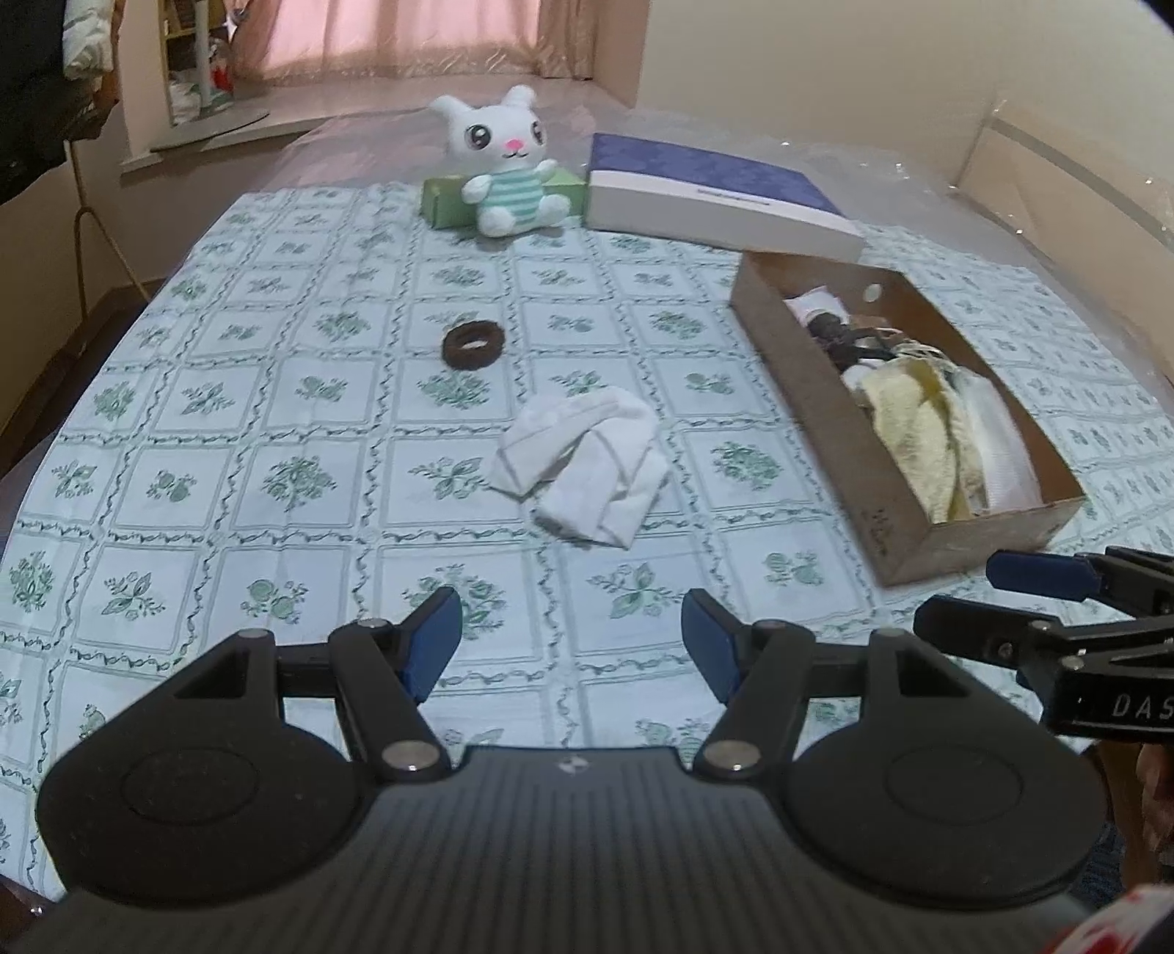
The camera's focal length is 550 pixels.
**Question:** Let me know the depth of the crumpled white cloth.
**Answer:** I'd say 316 millimetres.

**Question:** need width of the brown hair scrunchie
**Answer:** The brown hair scrunchie: about 49 millimetres.

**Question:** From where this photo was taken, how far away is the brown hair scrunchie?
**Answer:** Approximately 411 millimetres.

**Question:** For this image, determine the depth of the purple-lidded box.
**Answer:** Its depth is about 601 millimetres.

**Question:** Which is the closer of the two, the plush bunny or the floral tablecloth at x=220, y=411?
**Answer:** The floral tablecloth.

